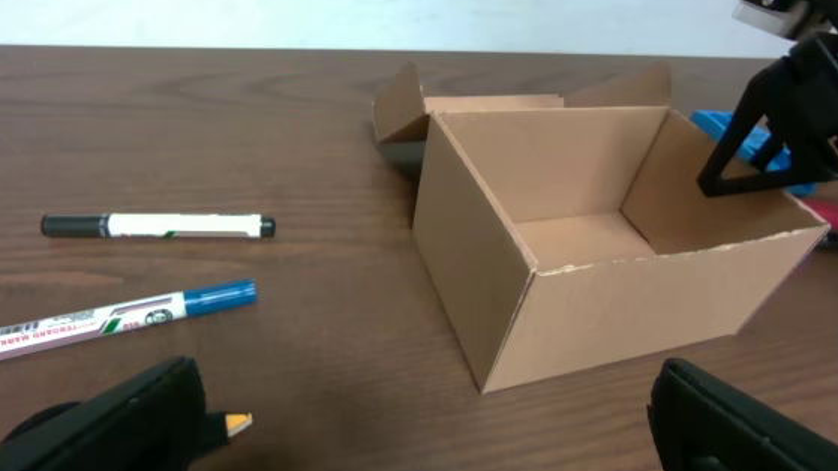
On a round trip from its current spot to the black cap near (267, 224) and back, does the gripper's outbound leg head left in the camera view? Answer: yes
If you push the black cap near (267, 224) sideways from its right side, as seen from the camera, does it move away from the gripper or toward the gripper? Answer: away from the gripper
